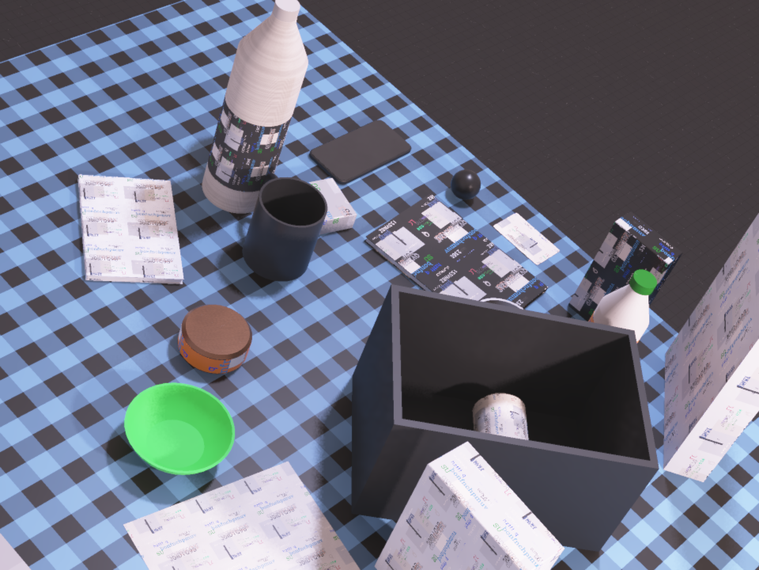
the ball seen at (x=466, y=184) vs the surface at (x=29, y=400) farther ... The ball seen at (x=466, y=184)
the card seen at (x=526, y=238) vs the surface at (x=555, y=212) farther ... The surface at (x=555, y=212)
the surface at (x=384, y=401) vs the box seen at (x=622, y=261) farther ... The box seen at (x=622, y=261)
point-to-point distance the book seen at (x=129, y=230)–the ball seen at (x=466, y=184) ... 0.49 metres
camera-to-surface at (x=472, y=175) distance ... 1.98 metres
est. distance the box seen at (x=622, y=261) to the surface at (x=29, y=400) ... 0.76 metres
